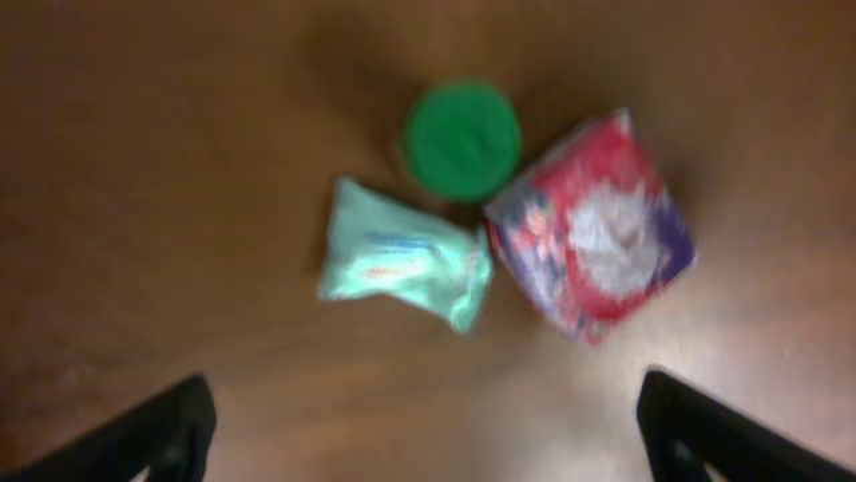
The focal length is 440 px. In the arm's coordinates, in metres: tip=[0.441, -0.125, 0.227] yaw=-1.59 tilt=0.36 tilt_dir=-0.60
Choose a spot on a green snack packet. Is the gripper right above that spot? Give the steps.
Green snack packet: at (405, 256)
Going straight down, the gripper lands at: (368, 248)
Error right in the picture ≈ 0.025 m
Error up in the picture ≈ -0.007 m
Picture right, in the arm's axes = (cos(yaw), sin(yaw)) = (cos(-1.59), sin(-1.59)) = (-0.019, -1.000)
Picture up, in the arm's axes = (-sin(yaw), cos(yaw)) = (1.000, -0.019)
Move = error right * picture right + error up * picture up = 0.025 * (-0.019, -1.000) + (-0.007) * (1.000, -0.019) = (-0.007, -0.025) m
New position = tip + move = (0.441, -0.125) + (-0.007, -0.025) = (0.434, -0.150) m
Length of the move = sqrt((-0.007)^2 + (-0.025)^2) = 0.026 m
Lined up (within 0.02 m)? 0.026 >= 0.02, so no
